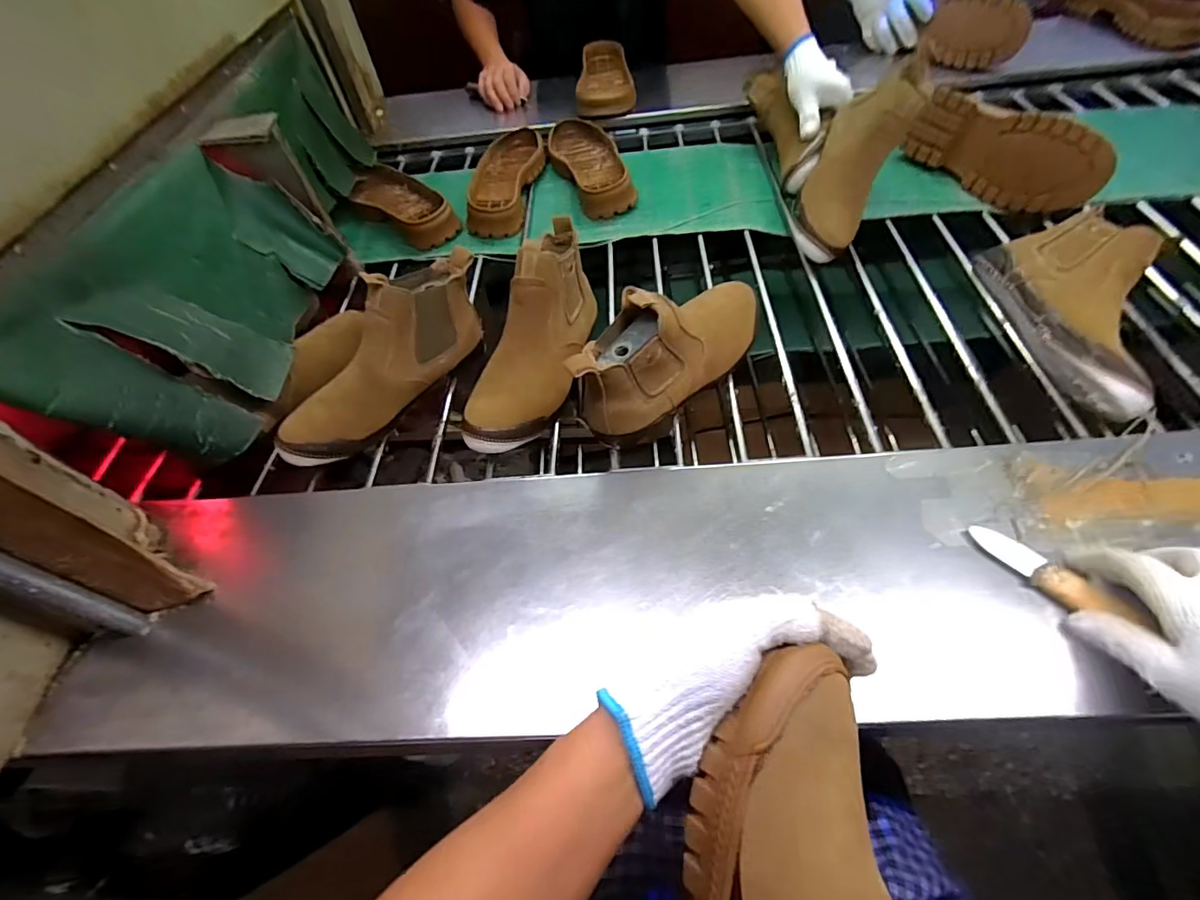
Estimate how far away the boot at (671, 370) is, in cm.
56.5
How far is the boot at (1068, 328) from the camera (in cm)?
58.5
